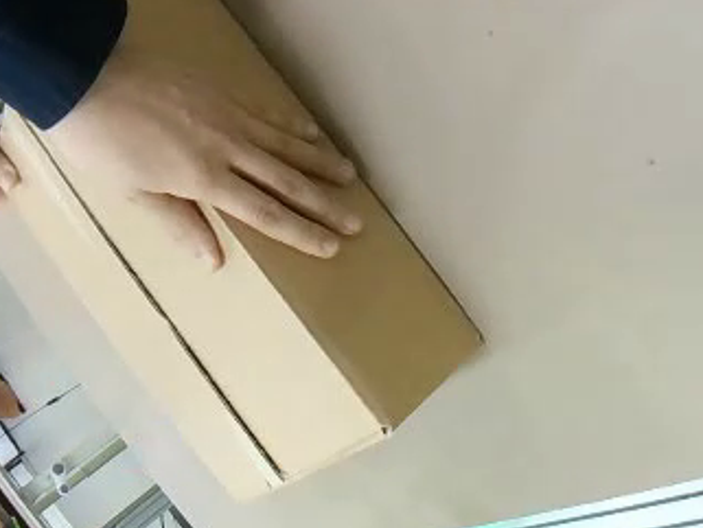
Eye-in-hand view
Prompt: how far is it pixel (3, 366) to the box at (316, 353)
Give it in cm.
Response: 464.1

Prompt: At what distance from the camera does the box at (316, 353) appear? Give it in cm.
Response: 43.6

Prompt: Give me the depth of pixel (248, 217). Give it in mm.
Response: 429

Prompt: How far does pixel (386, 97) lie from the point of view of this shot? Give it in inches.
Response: 17.7

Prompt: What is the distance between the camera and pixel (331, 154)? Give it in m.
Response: 0.467

